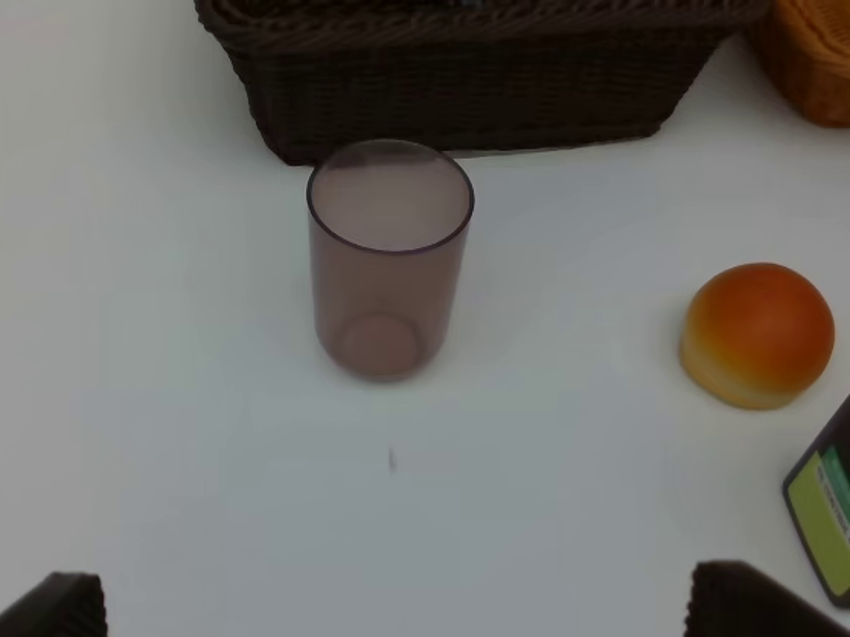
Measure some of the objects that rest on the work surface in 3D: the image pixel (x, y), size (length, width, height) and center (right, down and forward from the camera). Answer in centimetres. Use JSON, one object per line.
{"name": "translucent brown cup", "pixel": [389, 220], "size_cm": [6.4, 6.2, 9.8], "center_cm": [-1.8, -1.7, 40.9]}
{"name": "orange bread bun", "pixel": [754, 336], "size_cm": [6.0, 4.2, 5.5], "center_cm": [14.7, 1.2, 43.2]}

